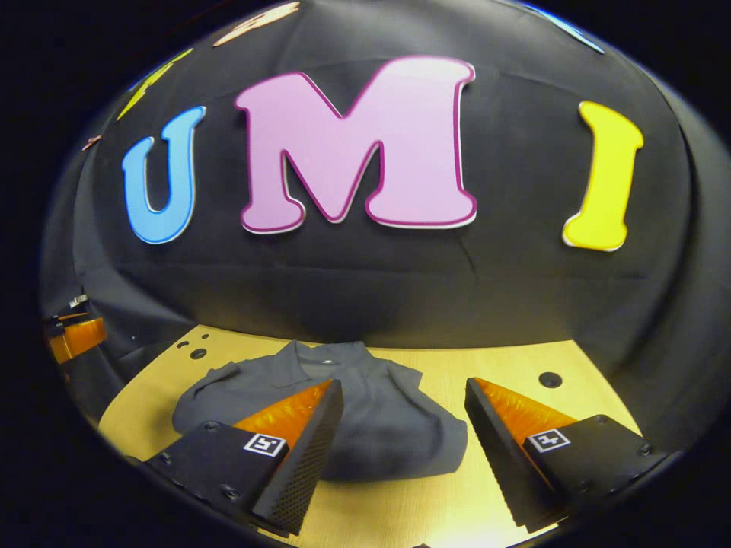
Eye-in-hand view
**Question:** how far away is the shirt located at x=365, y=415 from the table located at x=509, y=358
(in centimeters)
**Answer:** 34.2 cm

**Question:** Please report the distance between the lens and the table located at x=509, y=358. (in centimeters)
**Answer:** 44.3 cm

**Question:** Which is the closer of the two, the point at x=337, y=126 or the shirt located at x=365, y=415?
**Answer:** the point at x=337, y=126

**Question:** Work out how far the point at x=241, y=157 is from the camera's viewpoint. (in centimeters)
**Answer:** 31.1 cm

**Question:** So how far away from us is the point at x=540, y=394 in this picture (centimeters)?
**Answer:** 31.6 cm

